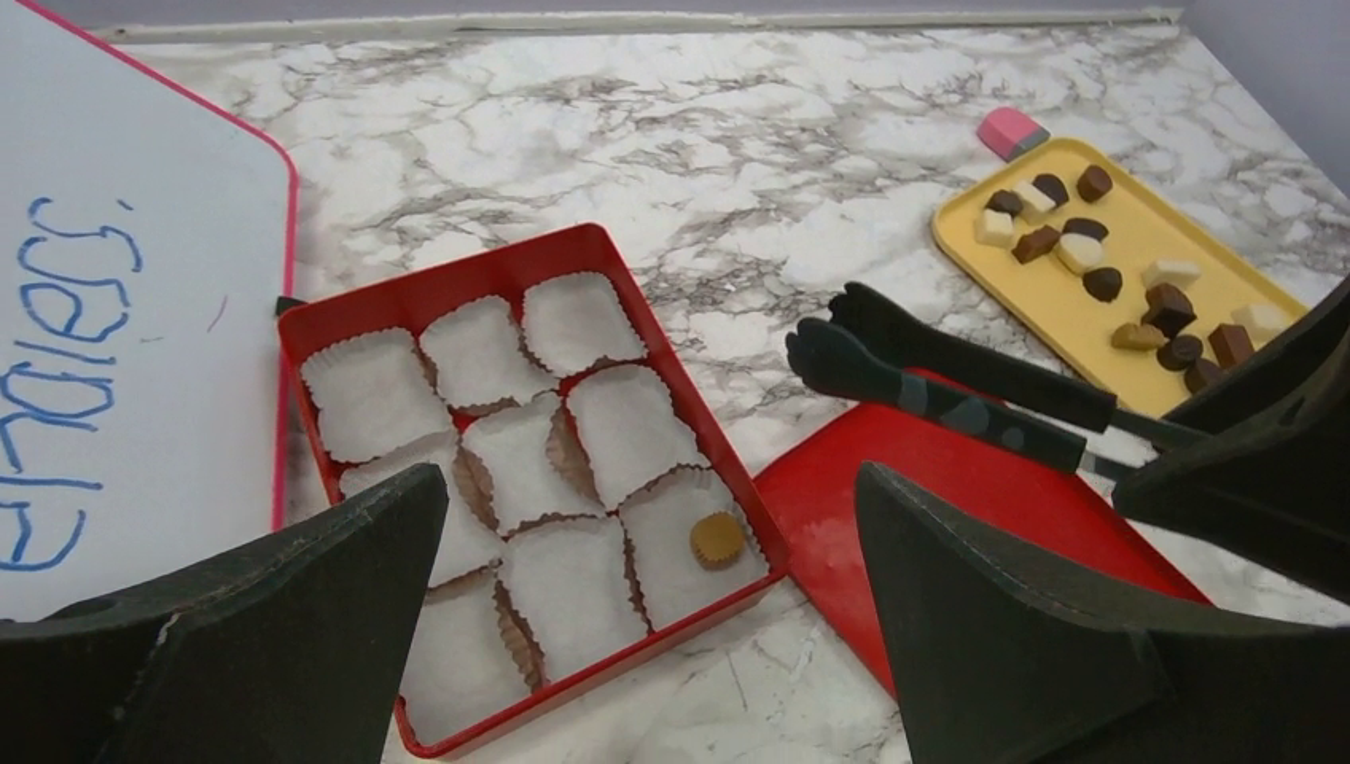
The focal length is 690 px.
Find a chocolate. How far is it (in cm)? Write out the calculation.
Position in the image: (1169, 314)
Edge pixels: (1147, 297), (1191, 322)
Size in the image = √((1191 - 1147)² + (322 - 297)²) = 51 px
True size ≈ 3.7 cm
Depth = focal length · true size / size in the image = 690 · 3.7 / 51 = 50.1 cm
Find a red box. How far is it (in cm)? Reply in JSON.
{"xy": [414, 298], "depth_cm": 41.5}
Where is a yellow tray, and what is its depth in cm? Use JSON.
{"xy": [1038, 290], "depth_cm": 54.3}
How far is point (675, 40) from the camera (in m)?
0.65
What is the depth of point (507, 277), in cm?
43.9
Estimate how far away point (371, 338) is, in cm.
42.2
